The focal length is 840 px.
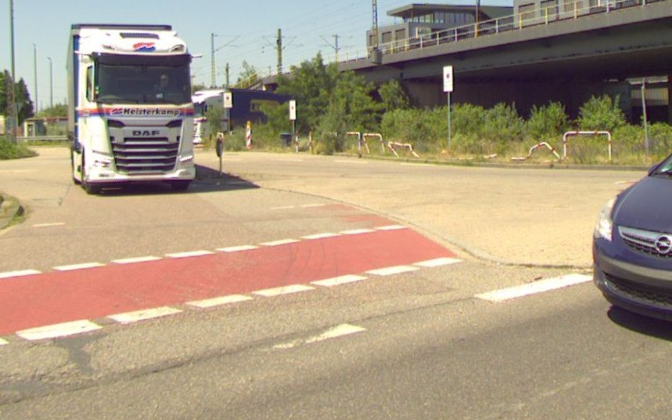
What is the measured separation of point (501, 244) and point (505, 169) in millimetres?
16825

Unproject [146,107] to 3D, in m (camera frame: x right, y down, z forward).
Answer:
(-4.32, -2.22, 18.86)

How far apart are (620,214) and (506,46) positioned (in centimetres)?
5166

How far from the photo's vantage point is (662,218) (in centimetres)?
581

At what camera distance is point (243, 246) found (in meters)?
10.1

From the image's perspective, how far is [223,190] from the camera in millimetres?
19492

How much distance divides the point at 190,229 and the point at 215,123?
4518 centimetres

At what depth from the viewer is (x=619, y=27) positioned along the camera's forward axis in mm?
45359

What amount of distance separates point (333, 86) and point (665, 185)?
49567mm

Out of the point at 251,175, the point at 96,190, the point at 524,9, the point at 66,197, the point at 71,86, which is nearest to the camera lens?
the point at 66,197

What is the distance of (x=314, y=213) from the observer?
13753 millimetres

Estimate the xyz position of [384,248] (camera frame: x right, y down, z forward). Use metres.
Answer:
(0.55, 0.41, 9.77)

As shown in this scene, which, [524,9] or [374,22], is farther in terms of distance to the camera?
[374,22]

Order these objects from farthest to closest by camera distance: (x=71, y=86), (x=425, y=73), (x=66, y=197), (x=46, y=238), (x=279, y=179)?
1. (x=425, y=73)
2. (x=279, y=179)
3. (x=71, y=86)
4. (x=66, y=197)
5. (x=46, y=238)

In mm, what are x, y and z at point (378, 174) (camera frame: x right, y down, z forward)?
(1234, -1029, 24860)

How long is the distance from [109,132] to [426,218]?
876 centimetres

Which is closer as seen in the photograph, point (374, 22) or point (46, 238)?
point (46, 238)

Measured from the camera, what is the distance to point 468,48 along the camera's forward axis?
60.5m

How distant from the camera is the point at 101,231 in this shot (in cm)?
1167

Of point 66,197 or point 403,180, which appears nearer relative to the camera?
point 66,197

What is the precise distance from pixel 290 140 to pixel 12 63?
54.9 feet

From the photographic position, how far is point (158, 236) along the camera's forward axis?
36.5 feet

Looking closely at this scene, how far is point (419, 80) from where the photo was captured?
7098 centimetres
